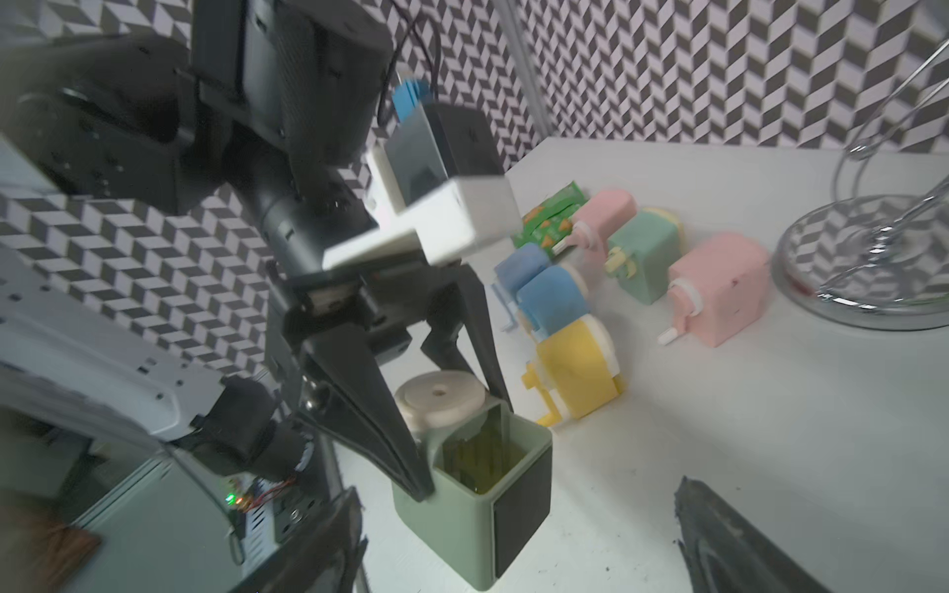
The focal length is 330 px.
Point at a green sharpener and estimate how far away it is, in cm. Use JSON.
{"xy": [489, 455], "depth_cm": 17.1}
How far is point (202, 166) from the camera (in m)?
0.173
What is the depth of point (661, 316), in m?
0.358
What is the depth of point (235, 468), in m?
0.378
